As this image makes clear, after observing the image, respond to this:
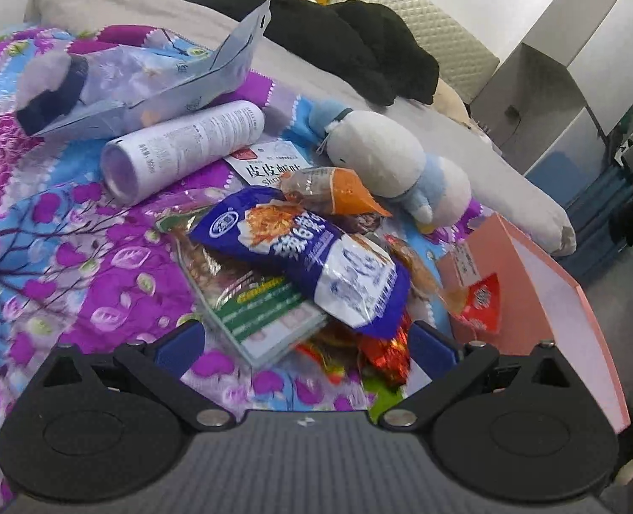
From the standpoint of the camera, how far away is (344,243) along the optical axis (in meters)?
0.273

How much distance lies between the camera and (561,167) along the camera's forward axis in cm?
145.0

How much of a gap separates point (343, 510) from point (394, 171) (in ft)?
1.212

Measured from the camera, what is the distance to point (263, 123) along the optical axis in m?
0.387

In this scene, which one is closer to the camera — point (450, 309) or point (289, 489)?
point (289, 489)

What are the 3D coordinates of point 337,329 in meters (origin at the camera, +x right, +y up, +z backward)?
(0.016, -0.054, -0.233)

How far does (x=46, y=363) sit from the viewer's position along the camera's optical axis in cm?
6.5

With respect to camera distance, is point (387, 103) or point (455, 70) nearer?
point (387, 103)

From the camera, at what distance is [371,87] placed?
0.596 meters

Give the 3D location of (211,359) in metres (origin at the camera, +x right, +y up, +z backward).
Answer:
(-0.067, -0.066, -0.189)

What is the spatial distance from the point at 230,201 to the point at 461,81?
6.440ft

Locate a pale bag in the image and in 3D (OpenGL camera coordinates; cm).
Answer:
[139, 85], at (-17.5, 17.0, -24.6)

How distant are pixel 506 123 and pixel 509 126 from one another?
0.033m

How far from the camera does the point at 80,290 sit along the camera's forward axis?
0.521 ft

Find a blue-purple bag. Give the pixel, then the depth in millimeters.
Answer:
(308, 255), 233 millimeters

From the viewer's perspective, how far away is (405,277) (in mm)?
284

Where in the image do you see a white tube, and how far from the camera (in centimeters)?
[181,149], 24.2 centimeters

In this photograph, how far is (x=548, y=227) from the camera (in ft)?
2.715

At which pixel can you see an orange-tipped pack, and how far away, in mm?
(334, 187), 282 mm

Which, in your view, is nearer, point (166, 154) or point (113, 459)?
point (113, 459)

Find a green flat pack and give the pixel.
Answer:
(262,310)

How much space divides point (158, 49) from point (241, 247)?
1.101ft
